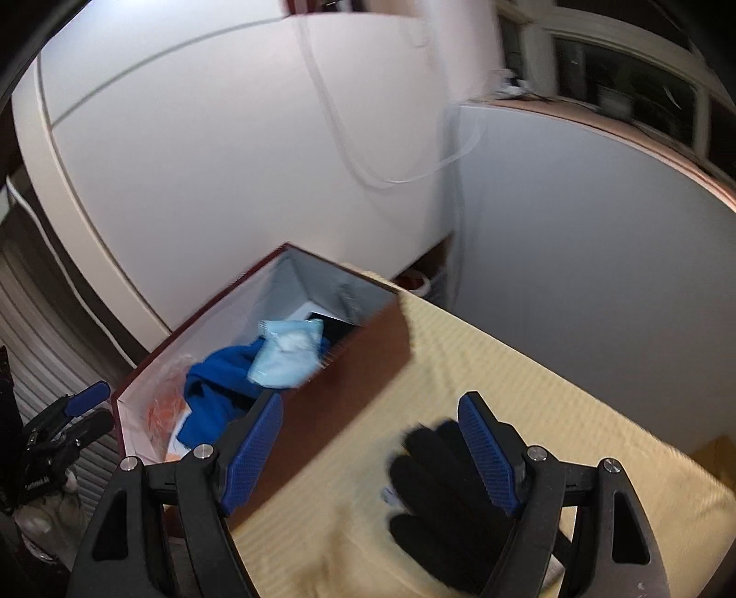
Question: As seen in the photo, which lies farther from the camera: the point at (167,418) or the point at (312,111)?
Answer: The point at (312,111)

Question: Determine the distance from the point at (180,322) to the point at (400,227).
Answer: 415 mm

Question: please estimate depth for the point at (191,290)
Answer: 309 mm

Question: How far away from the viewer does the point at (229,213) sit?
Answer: 299 mm

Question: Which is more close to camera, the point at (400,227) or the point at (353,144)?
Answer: The point at (353,144)

